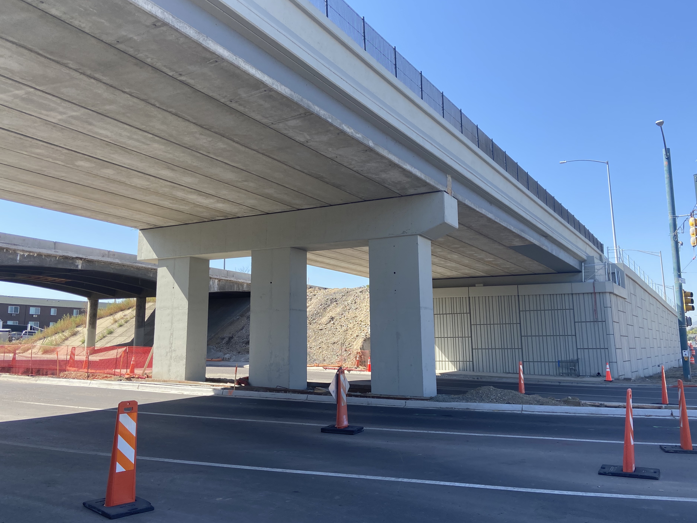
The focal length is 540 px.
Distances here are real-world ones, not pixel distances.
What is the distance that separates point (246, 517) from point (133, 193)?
13.7 m

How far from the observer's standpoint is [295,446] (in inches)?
358

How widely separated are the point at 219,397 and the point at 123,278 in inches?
1033

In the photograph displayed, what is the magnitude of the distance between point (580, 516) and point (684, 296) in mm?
20689

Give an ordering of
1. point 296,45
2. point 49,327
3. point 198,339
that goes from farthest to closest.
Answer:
1. point 49,327
2. point 198,339
3. point 296,45

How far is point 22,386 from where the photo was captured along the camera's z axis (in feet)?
65.6

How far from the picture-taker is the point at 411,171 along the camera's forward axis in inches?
550

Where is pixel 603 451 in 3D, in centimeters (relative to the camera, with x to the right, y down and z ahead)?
(411, 306, 863)

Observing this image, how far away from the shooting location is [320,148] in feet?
41.0

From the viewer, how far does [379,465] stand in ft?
25.1

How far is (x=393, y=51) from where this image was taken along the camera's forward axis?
13.3 meters

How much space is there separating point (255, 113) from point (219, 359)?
35.1 meters

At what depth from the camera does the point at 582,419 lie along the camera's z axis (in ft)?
40.9

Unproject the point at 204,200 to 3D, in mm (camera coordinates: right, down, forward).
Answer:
(-4696, -1977, 17575)

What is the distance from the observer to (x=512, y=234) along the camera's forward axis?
20885 millimetres

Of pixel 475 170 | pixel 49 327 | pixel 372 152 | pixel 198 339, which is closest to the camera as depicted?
pixel 372 152

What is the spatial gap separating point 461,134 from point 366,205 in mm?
3634

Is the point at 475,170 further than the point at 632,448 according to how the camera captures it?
Yes

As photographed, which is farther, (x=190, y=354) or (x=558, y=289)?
(x=558, y=289)

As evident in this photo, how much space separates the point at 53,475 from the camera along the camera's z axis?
714cm

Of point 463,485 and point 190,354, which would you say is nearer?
point 463,485

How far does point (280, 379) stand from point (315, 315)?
29.6m

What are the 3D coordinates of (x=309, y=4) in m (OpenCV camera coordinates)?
(-0.74, -4.89, 10.22)
